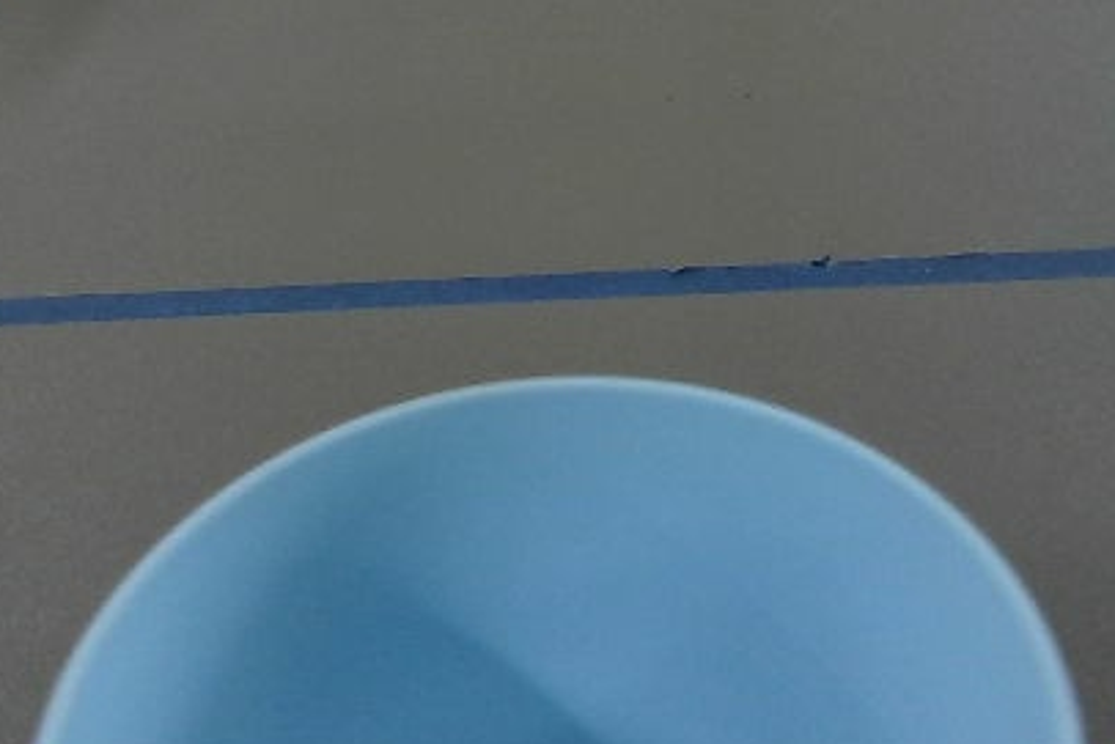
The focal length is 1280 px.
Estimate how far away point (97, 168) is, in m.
0.34
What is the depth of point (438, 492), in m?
0.14
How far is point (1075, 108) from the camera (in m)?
0.33
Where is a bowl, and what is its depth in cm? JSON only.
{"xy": [501, 621], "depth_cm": 15.3}
